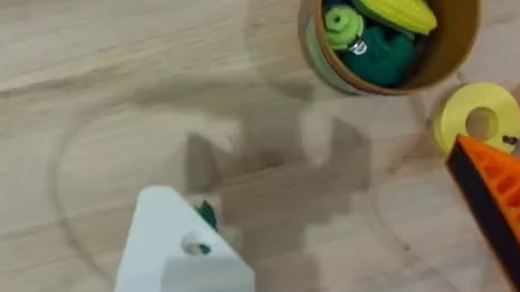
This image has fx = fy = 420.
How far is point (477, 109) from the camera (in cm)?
45.2
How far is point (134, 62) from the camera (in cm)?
43.3
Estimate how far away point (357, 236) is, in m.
0.439
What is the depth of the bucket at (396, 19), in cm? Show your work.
True size ≈ 15.0 cm
Edge pixels: (312, 19), (479, 19)
Apparent size = 479 - 312 = 167 px
Distance from the camera = focal length × true size / apparent size = 420 × 15.0 / 167 = 37.7 cm
